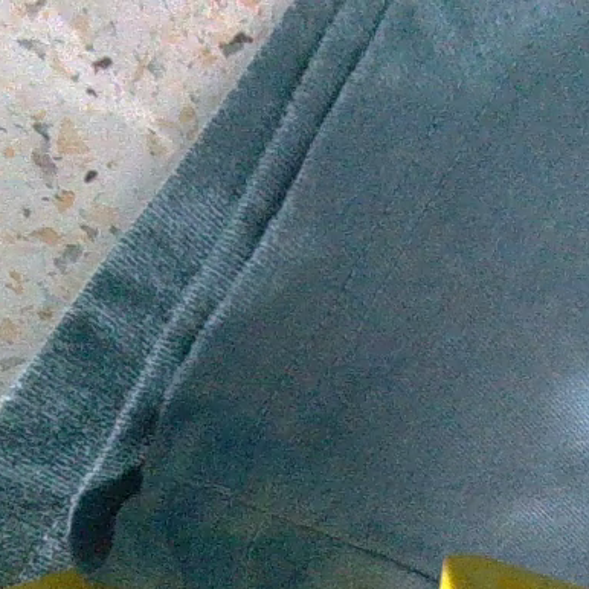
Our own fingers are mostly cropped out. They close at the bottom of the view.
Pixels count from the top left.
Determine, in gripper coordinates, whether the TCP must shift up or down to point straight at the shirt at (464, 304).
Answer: up
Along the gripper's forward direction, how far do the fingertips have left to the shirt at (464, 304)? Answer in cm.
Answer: about 2.9 centimetres
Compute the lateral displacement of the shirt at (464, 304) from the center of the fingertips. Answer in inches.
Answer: 1.1 inches to the right
